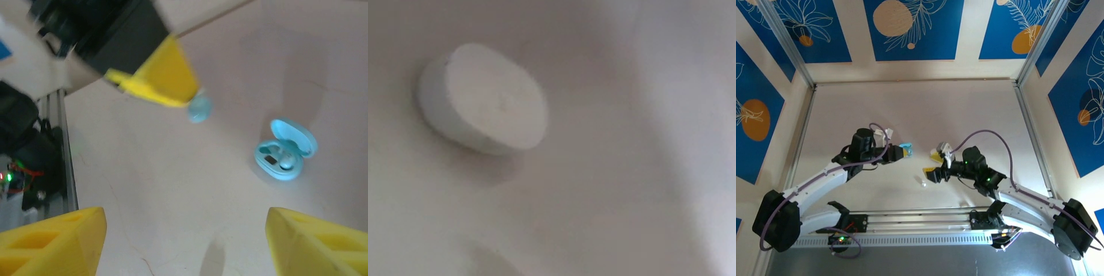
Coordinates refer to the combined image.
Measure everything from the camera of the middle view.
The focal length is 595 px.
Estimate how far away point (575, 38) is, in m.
0.35
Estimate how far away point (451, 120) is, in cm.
24.5
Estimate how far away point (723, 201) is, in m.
0.48
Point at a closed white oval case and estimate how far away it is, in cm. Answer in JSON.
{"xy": [483, 98], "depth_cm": 24.9}
